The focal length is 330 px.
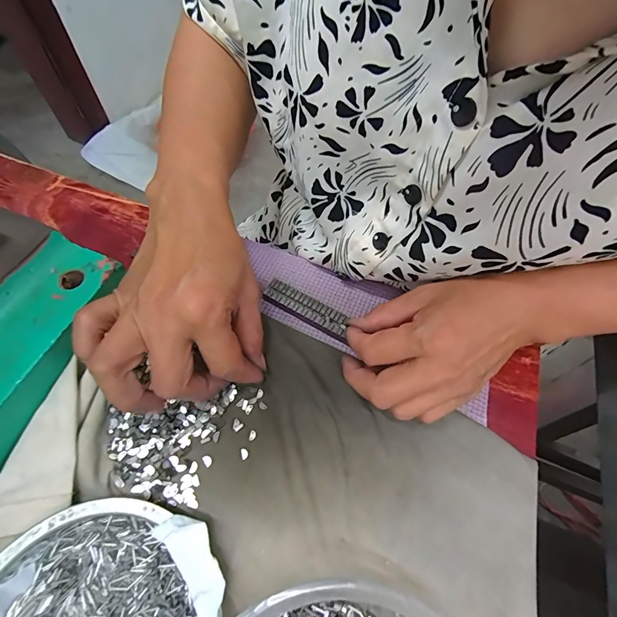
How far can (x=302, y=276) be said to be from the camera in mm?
291

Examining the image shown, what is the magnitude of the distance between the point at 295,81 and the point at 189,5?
0.134 metres

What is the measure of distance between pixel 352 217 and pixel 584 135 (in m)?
0.141

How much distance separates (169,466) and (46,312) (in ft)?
0.400

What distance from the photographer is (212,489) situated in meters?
0.203

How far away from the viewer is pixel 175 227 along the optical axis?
0.200 meters

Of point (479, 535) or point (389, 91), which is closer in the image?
point (389, 91)

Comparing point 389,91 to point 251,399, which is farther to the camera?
point 251,399

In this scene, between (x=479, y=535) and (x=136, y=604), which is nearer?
(x=136, y=604)

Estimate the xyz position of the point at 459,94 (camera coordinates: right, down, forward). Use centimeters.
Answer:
(7.3, -10.3, 16.1)

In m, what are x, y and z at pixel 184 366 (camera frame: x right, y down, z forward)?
(-0.069, 0.032, 0.187)

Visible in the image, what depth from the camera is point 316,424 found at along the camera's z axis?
22.3 cm

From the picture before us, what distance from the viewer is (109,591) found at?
0.573 ft

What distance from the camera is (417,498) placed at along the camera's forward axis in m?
0.208

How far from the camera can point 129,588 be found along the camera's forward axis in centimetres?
17.5

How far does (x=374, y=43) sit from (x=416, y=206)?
0.285 ft

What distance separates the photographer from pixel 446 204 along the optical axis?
186 millimetres

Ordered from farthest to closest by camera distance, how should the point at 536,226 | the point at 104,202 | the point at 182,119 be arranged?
the point at 104,202 → the point at 182,119 → the point at 536,226

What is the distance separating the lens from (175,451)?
8.32 inches

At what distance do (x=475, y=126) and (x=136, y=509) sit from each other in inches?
10.30

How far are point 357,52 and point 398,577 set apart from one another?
28.9cm

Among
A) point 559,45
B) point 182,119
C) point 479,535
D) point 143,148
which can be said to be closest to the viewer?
point 559,45

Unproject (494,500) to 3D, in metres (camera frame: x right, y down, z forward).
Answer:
(0.118, 0.122, 0.212)
